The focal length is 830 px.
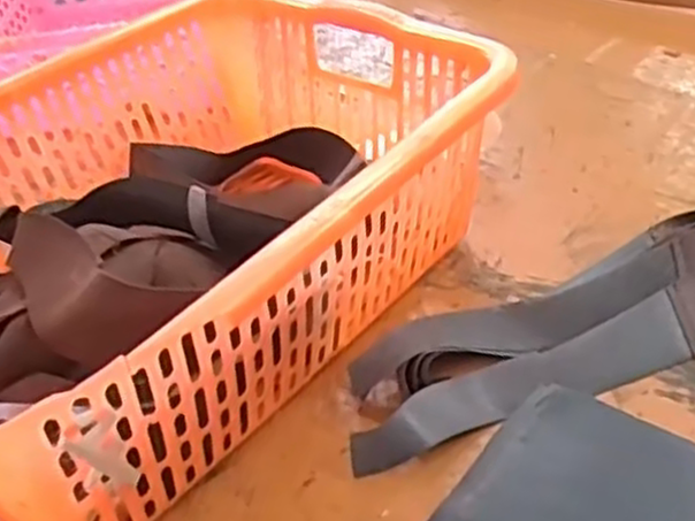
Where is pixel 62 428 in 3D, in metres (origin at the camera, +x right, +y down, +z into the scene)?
(-0.127, 0.076, 0.386)

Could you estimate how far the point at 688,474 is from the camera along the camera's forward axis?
43.8cm

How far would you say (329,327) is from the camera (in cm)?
53.2

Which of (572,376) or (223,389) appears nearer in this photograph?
(223,389)

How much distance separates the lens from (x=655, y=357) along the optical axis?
20.92 inches

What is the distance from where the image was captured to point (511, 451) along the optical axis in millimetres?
474

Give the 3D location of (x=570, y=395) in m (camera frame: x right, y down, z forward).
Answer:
(0.138, 0.083, 0.501)

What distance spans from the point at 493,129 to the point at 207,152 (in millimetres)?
255

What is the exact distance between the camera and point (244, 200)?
60.0cm

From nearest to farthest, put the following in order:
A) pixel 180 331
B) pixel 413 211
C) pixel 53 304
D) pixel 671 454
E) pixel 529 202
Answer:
pixel 180 331 → pixel 671 454 → pixel 53 304 → pixel 413 211 → pixel 529 202

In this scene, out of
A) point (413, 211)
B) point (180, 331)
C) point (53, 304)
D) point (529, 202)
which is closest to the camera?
point (180, 331)

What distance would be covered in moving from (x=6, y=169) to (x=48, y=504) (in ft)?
1.045

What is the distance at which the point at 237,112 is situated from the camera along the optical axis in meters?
0.777

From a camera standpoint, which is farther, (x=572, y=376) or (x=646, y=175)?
(x=646, y=175)

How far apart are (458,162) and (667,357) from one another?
19.5 centimetres

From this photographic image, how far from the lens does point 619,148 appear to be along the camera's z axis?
0.741m

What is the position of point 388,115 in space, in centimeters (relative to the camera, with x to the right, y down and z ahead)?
(3.5, -11.7, 67.7)

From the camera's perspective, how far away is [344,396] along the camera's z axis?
0.548 meters

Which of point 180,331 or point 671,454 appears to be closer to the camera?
point 180,331

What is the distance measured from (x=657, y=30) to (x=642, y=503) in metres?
0.699

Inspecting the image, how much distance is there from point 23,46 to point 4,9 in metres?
0.311

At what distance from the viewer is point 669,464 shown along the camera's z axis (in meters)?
0.446

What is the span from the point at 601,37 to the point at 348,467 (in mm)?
697
